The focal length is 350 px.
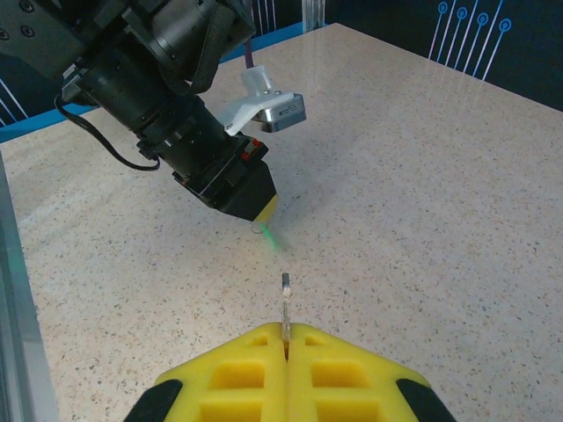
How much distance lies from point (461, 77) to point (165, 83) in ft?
1.747

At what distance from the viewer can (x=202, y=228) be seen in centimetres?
39.4

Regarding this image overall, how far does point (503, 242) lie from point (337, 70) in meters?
0.419

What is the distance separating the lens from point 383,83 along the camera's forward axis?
58.3cm

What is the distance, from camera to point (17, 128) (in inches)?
23.42

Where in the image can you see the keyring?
(286, 294)

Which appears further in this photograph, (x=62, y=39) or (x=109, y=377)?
(x=109, y=377)

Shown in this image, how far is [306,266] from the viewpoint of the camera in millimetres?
350

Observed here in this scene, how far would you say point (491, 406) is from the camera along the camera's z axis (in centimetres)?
25.6

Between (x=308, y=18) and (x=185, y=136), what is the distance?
69.7 cm

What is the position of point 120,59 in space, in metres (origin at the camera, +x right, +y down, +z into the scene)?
(-0.104, -0.099, 0.217)

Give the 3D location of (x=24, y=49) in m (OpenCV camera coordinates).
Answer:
(-0.145, -0.092, 0.191)

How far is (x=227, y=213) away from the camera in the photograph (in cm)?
30.6

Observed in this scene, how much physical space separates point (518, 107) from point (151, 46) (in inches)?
20.83

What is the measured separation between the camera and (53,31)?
188 mm

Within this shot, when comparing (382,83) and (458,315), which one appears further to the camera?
(382,83)

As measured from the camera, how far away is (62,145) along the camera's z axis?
526mm

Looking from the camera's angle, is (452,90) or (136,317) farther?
(452,90)
